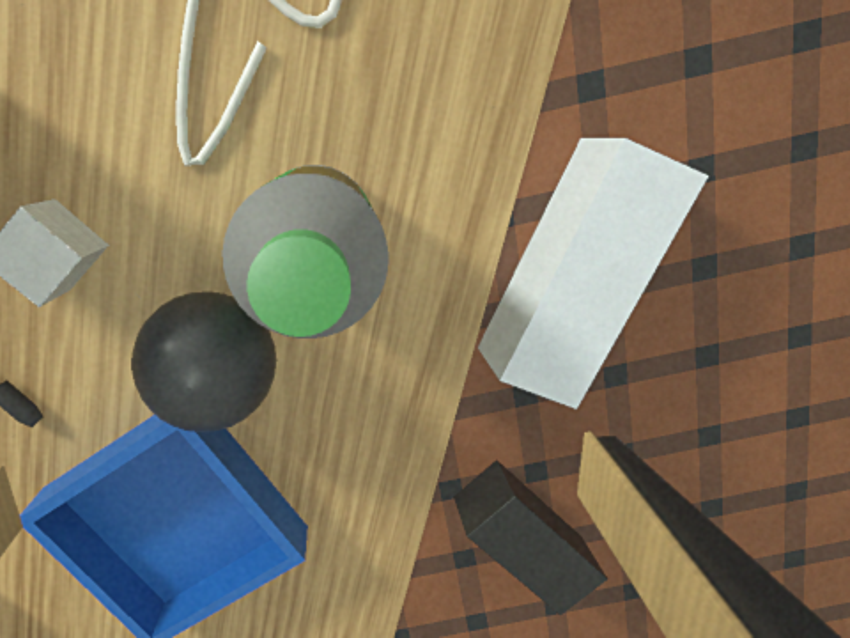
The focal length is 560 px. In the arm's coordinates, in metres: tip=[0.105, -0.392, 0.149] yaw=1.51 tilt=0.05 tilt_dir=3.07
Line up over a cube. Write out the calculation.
Cube: at (43, 250)
Where the gripper would land: (316, 322)
Offset right in the image ≈ -0.124 m
Offset up in the image ≈ 0.016 m
Image right, in the arm's axes = (cos(yaw), sin(yaw)) = (cos(1.51), sin(1.51)) = (0.061, 0.998)
Image up, in the arm's axes = (-sin(yaw), cos(yaw)) = (-0.998, 0.061)
Move = offset right × image right + offset up × image up = -0.124 × (0.061, 0.998) + 0.016 × (-0.998, 0.061) = (-0.024, -0.123) m
New position = tip + move = (0.105, -0.392) + (-0.024, -0.123) = (0.081, -0.515) m
Length of the move = √((-0.024)² + (-0.123)²) = 0.125 m
Lined up before the move (within 0.02 m)? 0.125 ≥ 0.02, so no
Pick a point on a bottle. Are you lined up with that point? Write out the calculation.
Bottle: at (300, 259)
Where the gripper would land: (316, 322)
Offset right in the image ≈ -0.003 m
Offset up in the image ≈ 0.026 m
Image right, in the arm's axes = (cos(yaw), sin(yaw)) = (cos(1.51), sin(1.51)) = (0.061, 0.998)
Image up, in the arm's axes = (-sin(yaw), cos(yaw)) = (-0.998, 0.061)
Move = offset right × image right + offset up × image up = -0.003 × (0.061, 0.998) + 0.026 × (-0.998, 0.061) = (-0.026, -0.001) m
New position = tip + move = (0.105, -0.392) + (-0.026, -0.001) = (0.079, -0.393) m
Length of the move = √((-0.026)² + (-0.001)²) = 0.026 m
Lined up (within 0.02 m)? 0.026 ≥ 0.02, so no
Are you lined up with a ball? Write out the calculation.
Ball: at (202, 362)
Where the gripper would land: (316, 322)
Offset right in the image ≈ -0.051 m
Offset up in the image ≈ -0.029 m
Image right, in the arm's axes = (cos(yaw), sin(yaw)) = (cos(1.51), sin(1.51)) = (0.061, 0.998)
Image up, in the arm's axes = (-sin(yaw), cos(yaw)) = (-0.998, 0.061)
Move = offset right × image right + offset up × image up = -0.051 × (0.061, 0.998) + (-0.029) × (-0.998, 0.061) = (0.026, -0.053) m
New position = tip + move = (0.105, -0.392) + (0.026, -0.053) = (0.131, -0.445) m
Length of the move = √(0.026² + (-0.053)²) = 0.059 m
Lined up (within 0.02 m)? 0.059 ≥ 0.02, so no
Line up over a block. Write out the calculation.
Block: at (587, 266)
Where the gripper would land: (316, 322)
Offset right in the image ≈ 0.118 m
Offset up in the image ≈ -0.001 m
Image right, in the arm's axes = (cos(yaw), sin(yaw)) = (cos(1.51), sin(1.51)) = (0.061, 0.998)
Image up, in the arm's axes = (-sin(yaw), cos(yaw)) = (-0.998, 0.061)
Move = offset right × image right + offset up × image up = 0.118 × (0.061, 0.998) + (-0.001) × (-0.998, 0.061) = (0.008, 0.118) m
New position = tip + move = (0.105, -0.392) + (0.008, 0.118) = (0.113, -0.274) m
Length of the move = √(0.008² + 0.118²) = 0.118 m
Lined up before the move (within 0.02 m)? 0.118 ≥ 0.02, so no
